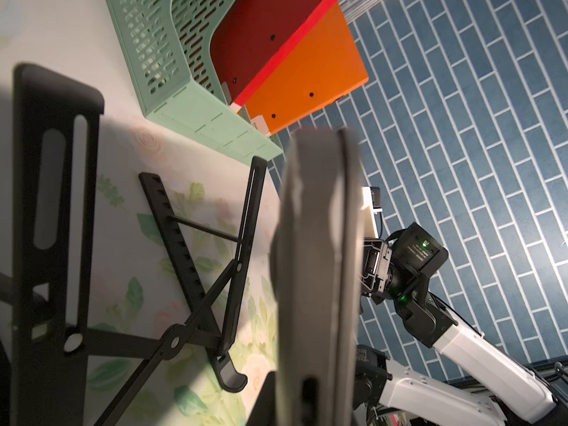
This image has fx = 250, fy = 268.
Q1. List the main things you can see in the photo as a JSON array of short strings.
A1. ["green perforated basket", "red folder or binder", "orange folder or binder", "black folding stand", "white and black robot arm", "blue brick-patterned wall", "floral tabletop"]

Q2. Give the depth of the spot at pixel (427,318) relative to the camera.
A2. About 36.2 centimeters.

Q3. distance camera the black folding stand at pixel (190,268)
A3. About 33.0 centimeters.

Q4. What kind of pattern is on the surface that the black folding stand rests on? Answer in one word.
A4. Floral

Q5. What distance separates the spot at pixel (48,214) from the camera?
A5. About 11.3 centimeters.

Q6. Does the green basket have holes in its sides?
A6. Yes, it has many holes.

